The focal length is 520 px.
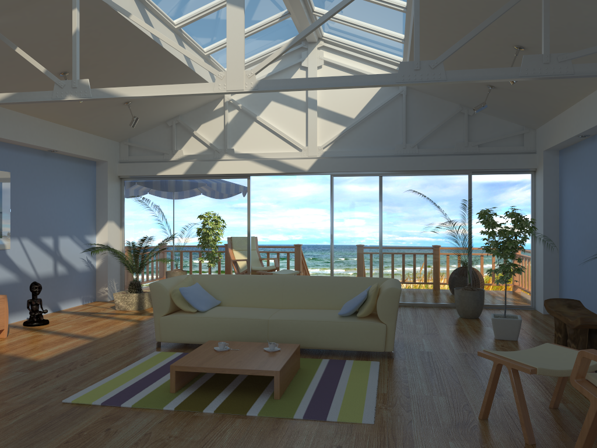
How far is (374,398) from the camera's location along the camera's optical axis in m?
3.58

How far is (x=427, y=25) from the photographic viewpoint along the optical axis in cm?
515

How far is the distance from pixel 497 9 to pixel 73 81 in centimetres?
355

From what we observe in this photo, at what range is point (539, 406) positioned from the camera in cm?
345

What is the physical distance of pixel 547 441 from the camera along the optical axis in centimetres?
290

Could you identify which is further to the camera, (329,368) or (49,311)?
(49,311)

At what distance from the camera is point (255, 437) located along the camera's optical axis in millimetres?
2942

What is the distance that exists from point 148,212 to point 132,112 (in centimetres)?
172

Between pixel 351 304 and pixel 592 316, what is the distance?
2.02 meters

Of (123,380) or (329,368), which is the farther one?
(329,368)

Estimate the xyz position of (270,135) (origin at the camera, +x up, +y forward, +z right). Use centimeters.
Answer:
(138, 806, -44)

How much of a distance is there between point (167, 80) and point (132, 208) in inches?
99.9

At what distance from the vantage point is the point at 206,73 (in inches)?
288

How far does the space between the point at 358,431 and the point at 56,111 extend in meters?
5.55

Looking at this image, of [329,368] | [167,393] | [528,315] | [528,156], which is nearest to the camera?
[167,393]

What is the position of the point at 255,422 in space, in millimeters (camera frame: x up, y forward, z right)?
(-1216, 3166, -266)

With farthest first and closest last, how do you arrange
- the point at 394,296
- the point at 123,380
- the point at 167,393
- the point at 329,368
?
the point at 394,296, the point at 329,368, the point at 123,380, the point at 167,393

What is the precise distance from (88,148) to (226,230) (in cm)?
237

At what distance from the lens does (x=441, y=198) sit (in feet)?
24.9

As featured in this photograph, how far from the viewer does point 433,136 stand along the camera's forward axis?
762cm

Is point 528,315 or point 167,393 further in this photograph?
point 528,315

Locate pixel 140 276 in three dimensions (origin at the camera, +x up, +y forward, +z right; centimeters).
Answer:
(-85, 847, -258)

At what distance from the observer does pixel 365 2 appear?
19.7 ft
